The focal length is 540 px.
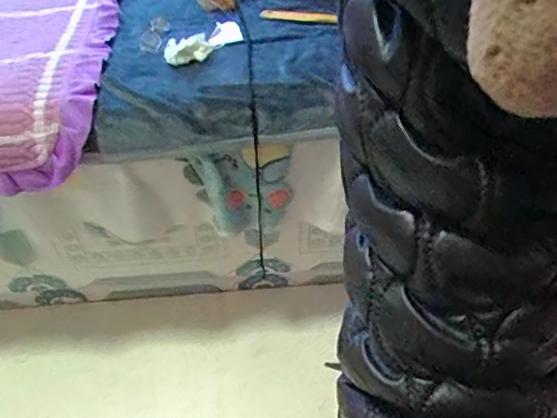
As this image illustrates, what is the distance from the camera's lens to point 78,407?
1.037 m

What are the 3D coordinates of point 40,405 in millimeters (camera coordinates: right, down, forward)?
(-454, 375, 1037)

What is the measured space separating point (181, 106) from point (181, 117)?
2.0cm

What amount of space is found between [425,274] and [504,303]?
0.032m

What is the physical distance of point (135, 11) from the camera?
0.947 metres

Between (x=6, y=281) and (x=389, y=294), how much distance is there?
3.209 ft

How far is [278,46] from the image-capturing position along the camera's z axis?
847 mm

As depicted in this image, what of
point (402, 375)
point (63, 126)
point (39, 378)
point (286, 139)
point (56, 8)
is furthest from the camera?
point (39, 378)

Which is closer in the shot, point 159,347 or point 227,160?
point 227,160

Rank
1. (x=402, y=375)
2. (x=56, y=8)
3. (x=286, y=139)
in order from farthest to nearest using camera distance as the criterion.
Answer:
1. (x=56, y=8)
2. (x=286, y=139)
3. (x=402, y=375)

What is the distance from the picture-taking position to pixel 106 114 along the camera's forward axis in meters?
0.729

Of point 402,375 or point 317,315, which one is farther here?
point 317,315

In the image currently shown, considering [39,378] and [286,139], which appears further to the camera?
[39,378]

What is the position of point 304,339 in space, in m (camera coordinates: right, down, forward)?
(0.052, 0.265, 1.100)

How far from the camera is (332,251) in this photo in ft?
3.425

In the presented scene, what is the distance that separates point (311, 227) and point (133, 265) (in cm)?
34.6

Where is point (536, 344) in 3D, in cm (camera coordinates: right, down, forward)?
(10.6, 5.6, 22.3)

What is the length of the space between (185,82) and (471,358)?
0.641 m

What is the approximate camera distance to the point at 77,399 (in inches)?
41.08

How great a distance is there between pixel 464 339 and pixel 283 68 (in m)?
0.639

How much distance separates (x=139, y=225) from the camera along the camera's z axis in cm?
89.5

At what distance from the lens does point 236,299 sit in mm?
1178

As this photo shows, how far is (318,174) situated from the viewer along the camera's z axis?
84.9 centimetres
